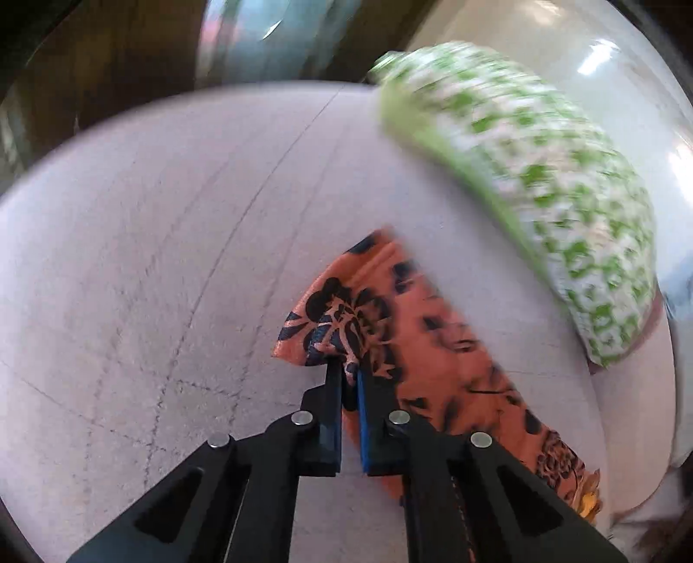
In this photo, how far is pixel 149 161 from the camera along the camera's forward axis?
0.453ft

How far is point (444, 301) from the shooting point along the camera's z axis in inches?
7.25

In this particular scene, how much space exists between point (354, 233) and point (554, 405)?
0.29m

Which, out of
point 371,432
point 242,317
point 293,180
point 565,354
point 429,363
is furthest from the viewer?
point 565,354

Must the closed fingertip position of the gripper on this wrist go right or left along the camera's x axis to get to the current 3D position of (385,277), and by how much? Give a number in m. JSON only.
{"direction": "right", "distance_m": 0.026}

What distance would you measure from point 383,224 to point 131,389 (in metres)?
0.20

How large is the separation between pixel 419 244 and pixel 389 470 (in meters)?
0.18

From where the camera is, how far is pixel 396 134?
26.9 centimetres

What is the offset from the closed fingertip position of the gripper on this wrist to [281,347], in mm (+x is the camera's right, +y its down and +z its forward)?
(-29, -11, -11)

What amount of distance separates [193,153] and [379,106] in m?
0.21

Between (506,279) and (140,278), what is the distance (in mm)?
319

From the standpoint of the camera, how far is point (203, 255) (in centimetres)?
13.3

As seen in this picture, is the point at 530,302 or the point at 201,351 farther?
the point at 530,302

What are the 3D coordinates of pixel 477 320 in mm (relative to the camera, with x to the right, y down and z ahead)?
(111, 19, 203)

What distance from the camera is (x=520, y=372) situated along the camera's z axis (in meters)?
0.21

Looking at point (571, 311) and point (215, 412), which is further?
point (571, 311)

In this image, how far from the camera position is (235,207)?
15.4 cm

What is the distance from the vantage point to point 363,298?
0.513 ft

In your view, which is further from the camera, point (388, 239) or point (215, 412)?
point (388, 239)

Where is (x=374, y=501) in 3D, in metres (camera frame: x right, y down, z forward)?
(0.016, 0.112, 0.114)

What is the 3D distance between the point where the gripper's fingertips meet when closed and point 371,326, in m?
0.03

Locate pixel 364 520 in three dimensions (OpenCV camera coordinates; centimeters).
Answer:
(1.0, 12.1, 10.7)

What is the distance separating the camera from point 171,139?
0.15 meters

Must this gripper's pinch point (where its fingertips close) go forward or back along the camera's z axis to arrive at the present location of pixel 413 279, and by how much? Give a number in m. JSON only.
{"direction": "forward", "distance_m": 0.049}

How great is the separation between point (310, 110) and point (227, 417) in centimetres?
29.0

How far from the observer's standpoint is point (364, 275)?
0.16 metres

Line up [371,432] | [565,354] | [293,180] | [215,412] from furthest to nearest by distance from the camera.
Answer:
[565,354]
[293,180]
[215,412]
[371,432]
